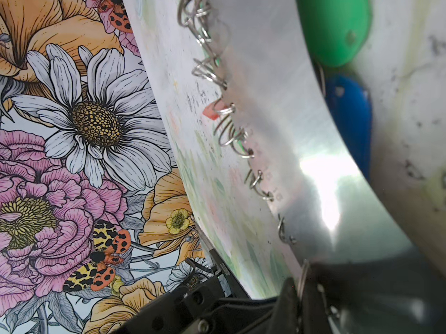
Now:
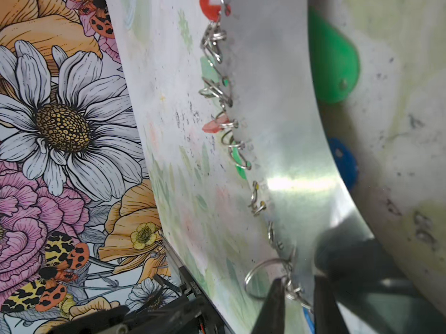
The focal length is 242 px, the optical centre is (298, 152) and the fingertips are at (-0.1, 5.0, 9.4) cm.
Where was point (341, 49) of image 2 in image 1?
out of view
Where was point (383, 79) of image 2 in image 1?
out of view
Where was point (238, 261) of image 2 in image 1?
[256, 242]
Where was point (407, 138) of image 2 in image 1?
[428, 71]
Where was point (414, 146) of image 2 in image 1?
[439, 80]
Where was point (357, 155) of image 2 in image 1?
[364, 106]
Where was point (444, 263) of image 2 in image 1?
out of view
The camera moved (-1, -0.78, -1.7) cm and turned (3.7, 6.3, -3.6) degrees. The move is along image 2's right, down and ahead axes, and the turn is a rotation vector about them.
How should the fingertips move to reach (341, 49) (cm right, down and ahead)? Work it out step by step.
Same point in image 1: out of view, so can't triangulate
Estimated depth ≈ 8.7 cm
Right of the camera ≈ 1.5 cm
Down from the camera ≈ -3.5 cm
Offset = (right, down, depth) - fingertips = (1.5, -3.5, 8.7) - (-0.1, 5.0, 9.4) = (1.6, -8.5, -0.7) cm
Would closing now pinch that exact spot? no
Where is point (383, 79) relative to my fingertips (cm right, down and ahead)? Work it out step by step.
Same point in image 1: out of view, so can't triangulate
Estimated depth ≈ 7.8 cm
Right of the camera ≈ 2.8 cm
Down from the camera ≈ -2.2 cm
Offset = (right, down, depth) - fingertips = (2.8, -2.2, 7.8) - (-0.1, 5.0, 9.4) = (2.9, -7.2, -1.6) cm
Would closing now pinch that exact spot? no
